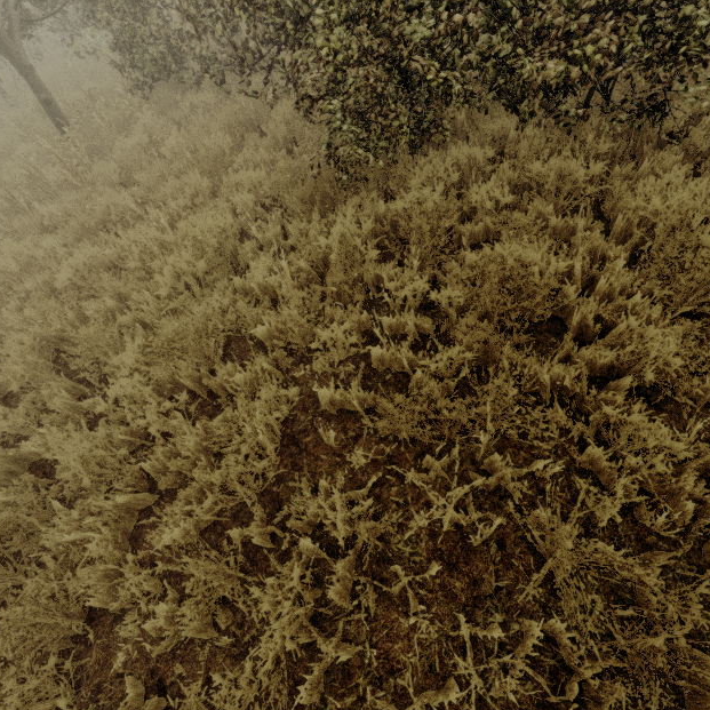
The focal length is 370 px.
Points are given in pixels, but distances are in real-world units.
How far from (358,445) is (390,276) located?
1.74 metres

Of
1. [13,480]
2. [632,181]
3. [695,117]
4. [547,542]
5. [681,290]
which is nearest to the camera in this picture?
[547,542]

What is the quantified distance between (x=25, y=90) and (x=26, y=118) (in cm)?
228

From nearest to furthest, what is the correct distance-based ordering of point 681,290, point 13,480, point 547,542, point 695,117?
point 547,542 → point 681,290 → point 13,480 → point 695,117

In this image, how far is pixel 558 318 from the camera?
3308 mm

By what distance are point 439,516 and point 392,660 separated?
34.7 inches

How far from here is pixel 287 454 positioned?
3082 millimetres

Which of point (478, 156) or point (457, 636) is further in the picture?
point (478, 156)

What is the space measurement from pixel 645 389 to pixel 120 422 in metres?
4.43

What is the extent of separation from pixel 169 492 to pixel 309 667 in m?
1.72

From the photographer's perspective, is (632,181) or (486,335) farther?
(632,181)

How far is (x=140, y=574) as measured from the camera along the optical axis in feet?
8.25

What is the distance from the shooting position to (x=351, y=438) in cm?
305

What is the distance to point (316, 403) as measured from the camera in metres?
3.31

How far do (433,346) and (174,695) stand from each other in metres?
3.12

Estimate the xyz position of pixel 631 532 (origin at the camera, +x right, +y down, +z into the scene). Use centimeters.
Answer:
(176, 113, 233)

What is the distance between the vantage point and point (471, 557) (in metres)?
2.42

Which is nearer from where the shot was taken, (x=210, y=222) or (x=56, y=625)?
(x=56, y=625)

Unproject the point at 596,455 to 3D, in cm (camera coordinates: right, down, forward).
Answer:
(160, 67, 244)

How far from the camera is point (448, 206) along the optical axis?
414 centimetres

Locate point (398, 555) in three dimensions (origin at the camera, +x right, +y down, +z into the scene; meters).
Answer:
(0.30, 1.37, 2.51)

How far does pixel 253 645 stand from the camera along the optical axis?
2382 millimetres

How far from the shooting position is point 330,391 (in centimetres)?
305
